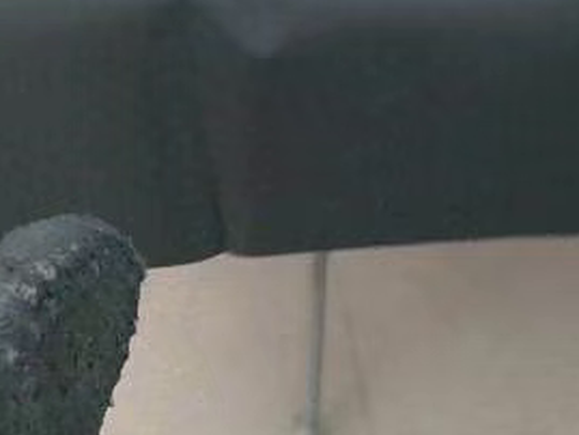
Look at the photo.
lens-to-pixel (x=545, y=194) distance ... 30.9 cm
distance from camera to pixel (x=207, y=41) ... 27.6 cm
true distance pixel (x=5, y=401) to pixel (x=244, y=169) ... 23.5 cm
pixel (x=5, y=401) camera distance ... 7.1 cm
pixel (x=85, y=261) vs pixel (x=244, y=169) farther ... pixel (x=244, y=169)
